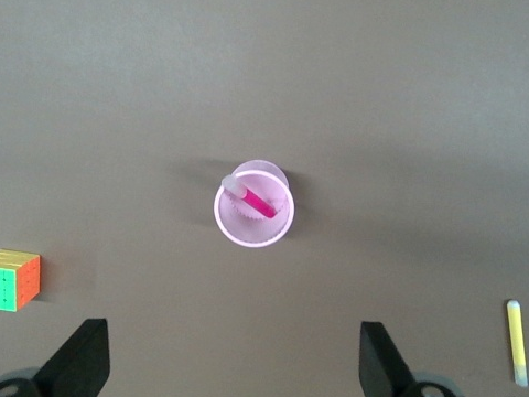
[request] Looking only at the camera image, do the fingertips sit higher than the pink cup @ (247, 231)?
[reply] no
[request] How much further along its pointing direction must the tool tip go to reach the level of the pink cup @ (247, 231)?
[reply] 0.365 m
